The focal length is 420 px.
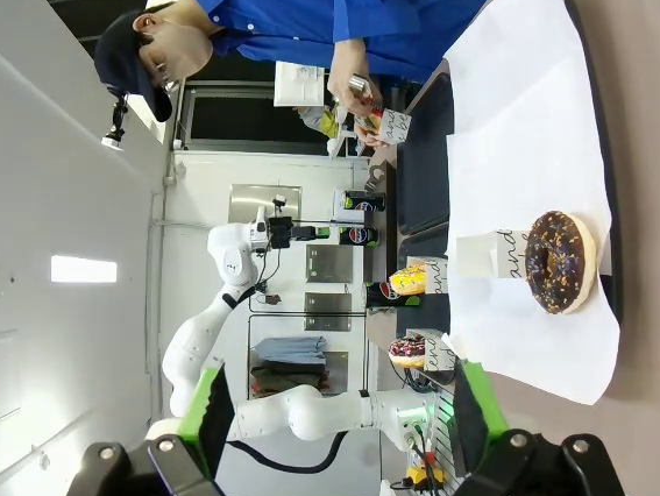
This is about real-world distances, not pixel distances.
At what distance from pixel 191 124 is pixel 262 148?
87.4cm

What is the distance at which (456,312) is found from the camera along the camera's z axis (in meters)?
0.54

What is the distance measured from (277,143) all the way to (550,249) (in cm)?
423.9

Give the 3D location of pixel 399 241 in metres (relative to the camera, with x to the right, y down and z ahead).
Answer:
(0.159, -0.015, 0.953)

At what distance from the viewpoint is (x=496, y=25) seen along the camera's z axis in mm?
442

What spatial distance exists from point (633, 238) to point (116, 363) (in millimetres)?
3535

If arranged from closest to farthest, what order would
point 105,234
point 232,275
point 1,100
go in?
point 232,275
point 1,100
point 105,234

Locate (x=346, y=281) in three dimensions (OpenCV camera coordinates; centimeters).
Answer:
(16.1, 32.7, 415.6)

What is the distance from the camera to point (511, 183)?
44.0 cm

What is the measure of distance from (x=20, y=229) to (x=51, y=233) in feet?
1.07

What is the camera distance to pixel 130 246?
11.206 feet

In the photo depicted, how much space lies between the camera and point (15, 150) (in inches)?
74.44

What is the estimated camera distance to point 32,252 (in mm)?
2080

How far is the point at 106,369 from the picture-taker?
2882mm

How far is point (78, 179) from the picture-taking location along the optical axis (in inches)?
102.28

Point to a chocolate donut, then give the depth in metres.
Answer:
(561, 261), 0.331 metres

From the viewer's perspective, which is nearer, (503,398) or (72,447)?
(503,398)

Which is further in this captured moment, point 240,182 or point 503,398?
point 240,182
